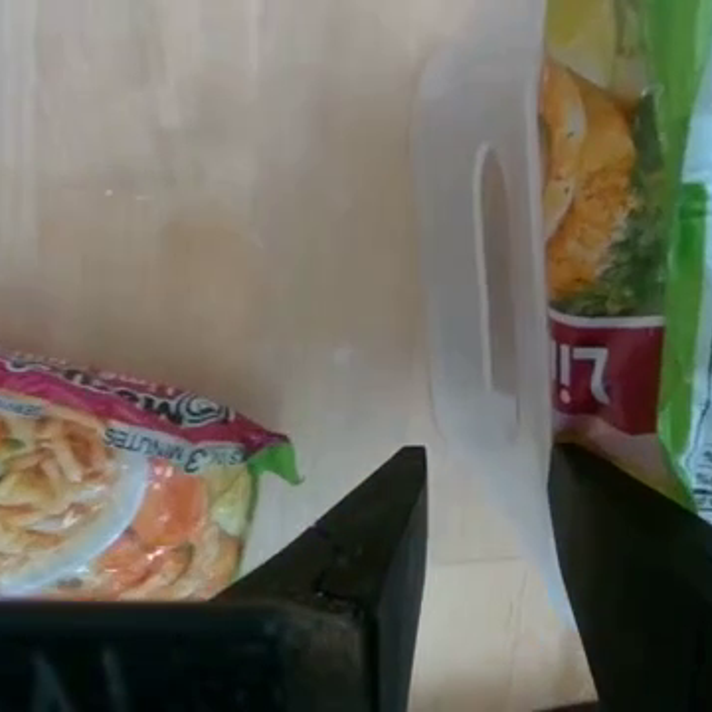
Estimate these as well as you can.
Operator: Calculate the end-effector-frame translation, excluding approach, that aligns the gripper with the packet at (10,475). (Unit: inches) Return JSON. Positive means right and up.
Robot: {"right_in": -3.7, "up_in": -0.4}
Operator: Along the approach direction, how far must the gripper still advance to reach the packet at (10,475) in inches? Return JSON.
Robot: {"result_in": 0.6}
